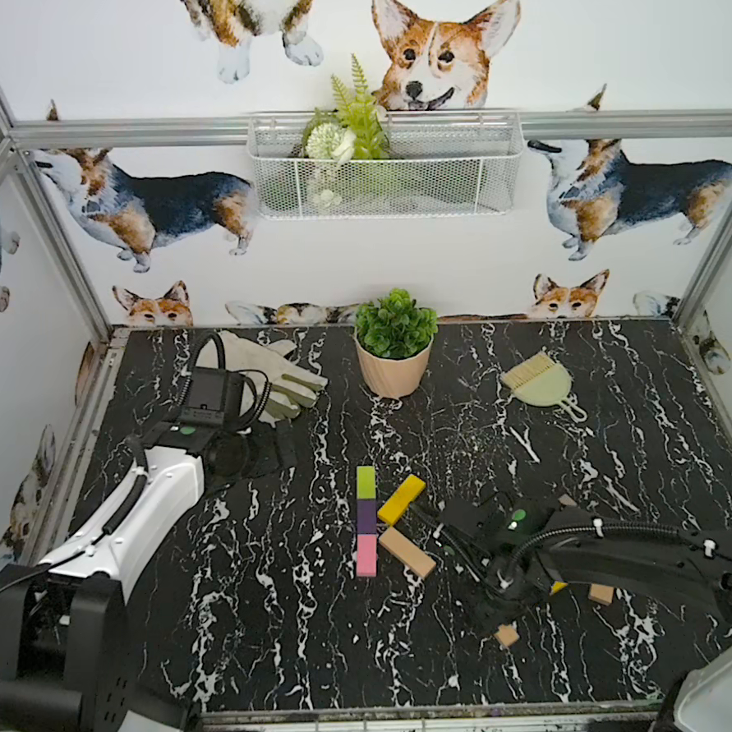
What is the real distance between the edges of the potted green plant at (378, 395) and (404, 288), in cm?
19.3
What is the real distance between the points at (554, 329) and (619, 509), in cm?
40.8
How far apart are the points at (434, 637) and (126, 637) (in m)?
0.507
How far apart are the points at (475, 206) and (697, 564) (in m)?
0.600
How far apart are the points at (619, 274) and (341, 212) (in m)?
0.599
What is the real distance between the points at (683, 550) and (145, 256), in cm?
100.3
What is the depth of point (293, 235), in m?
1.122
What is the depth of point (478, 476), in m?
1.020
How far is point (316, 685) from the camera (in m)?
0.814
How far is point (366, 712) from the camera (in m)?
0.803
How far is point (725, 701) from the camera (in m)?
0.567
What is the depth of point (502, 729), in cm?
78.7
